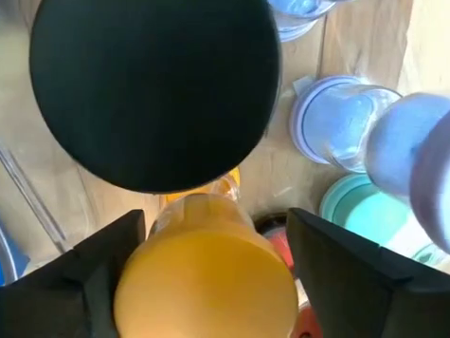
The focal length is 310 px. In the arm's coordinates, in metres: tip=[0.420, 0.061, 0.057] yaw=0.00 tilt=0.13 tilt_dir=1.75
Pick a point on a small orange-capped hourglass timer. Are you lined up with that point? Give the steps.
Small orange-capped hourglass timer: at (206, 281)
Spot straight below the gripper: (221, 220)
Gap right in the picture ~ -0.006 m
Gap up in the picture ~ 0.004 m
Picture right, in the arm's axes = (cos(yaw), sin(yaw)) = (cos(0.00), sin(0.00)) = (1.000, 0.000)
Picture up, in the arm's axes = (-sin(yaw), cos(yaw)) = (0.000, 1.000)
Move = gap right * picture right + gap up * picture up = -0.006 * (1.000, 0.000) + 0.004 * (0.000, 1.000) = (-0.006, 0.004) m
Goal = tip + move = (0.420, 0.061) + (-0.006, 0.004) = (0.414, 0.065) m
Length of the move = sqrt((-0.006)**2 + 0.004**2) = 0.007 m
Lined up (within 0.02 m)? 0.007 < 0.02, so yes
